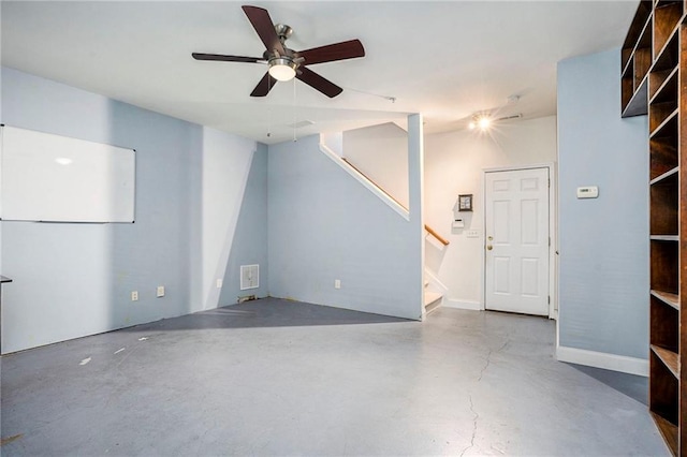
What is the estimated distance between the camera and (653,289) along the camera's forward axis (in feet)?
6.82

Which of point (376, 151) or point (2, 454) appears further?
point (376, 151)

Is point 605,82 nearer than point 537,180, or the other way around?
point 605,82

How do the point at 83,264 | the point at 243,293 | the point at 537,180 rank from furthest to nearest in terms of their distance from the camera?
the point at 243,293, the point at 537,180, the point at 83,264

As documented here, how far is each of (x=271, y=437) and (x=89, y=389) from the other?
4.80 ft

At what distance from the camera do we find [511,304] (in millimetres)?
4621

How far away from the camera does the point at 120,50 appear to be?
275cm

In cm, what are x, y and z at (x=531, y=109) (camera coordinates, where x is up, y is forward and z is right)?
(138, 410, 220)

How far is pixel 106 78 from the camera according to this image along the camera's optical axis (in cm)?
327

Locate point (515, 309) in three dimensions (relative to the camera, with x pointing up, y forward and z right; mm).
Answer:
(-1058, 4586, 2249)

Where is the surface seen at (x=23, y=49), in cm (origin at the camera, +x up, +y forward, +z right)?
(140, 276, -252)

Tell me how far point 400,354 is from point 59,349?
10.2ft

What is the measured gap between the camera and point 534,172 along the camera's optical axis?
177 inches

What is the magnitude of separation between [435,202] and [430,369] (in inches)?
114

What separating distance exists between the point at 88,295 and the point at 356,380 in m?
2.95

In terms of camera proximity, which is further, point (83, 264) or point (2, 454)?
point (83, 264)

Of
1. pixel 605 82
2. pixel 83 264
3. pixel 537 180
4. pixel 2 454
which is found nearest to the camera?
pixel 2 454

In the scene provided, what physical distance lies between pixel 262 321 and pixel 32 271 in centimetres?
225

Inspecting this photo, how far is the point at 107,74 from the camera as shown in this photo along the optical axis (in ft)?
10.4

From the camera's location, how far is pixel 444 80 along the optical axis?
3322 millimetres

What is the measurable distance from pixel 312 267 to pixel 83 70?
3.48m

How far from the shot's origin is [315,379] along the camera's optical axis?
2.60m

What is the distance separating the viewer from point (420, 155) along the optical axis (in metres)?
4.29
